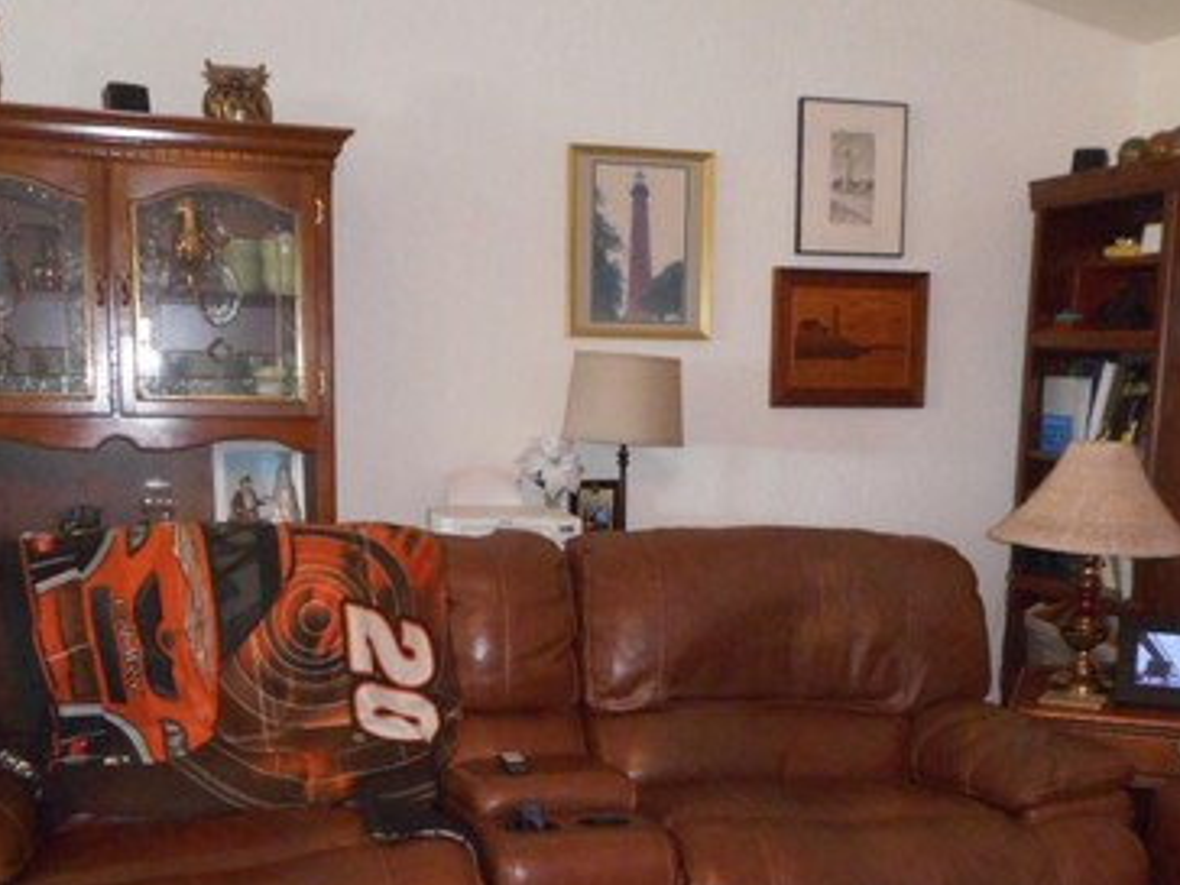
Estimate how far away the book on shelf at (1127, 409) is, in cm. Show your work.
Edge pixels: (1143, 363), (1131, 444)
Physical size ≈ 22.5 cm
Size in pixels = √((1143 − 1131)² + (444 − 363)²) = 82 px
Focal length ≈ 1490 px
Distance from the camera = focal length × physical size ÷ size in pixels = 1490 × 22.5 ÷ 82 = 408.8 cm
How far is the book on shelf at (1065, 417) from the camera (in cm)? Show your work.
Edge pixels: (1064, 373), (1054, 460)
Physical size ≈ 25.6 cm
Size in pixels = √((1064 − 1054)² + (460 − 373)²) = 88 px
Distance from the camera = focal length × physical size ÷ size in pixels = 1490 × 25.6 ÷ 88 = 433.5 cm
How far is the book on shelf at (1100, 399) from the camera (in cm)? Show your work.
Edge pixels: (1112, 360), (1095, 440)
Physical size ≈ 23.0 cm
Size in pixels = √((1112 − 1095)² + (440 − 360)²) = 82 px
Distance from the camera = focal length × physical size ÷ size in pixels = 1490 × 23.0 ÷ 82 = 417.9 cm
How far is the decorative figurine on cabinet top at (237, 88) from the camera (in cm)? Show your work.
Edge pixels: (201, 101), (272, 101)
Physical size ≈ 16.7 cm
Size in pixels = 272 − 201 = 71 px
Distance from the camera = focal length × physical size ÷ size in pixels = 1490 × 16.7 ÷ 71 = 350.5 cm
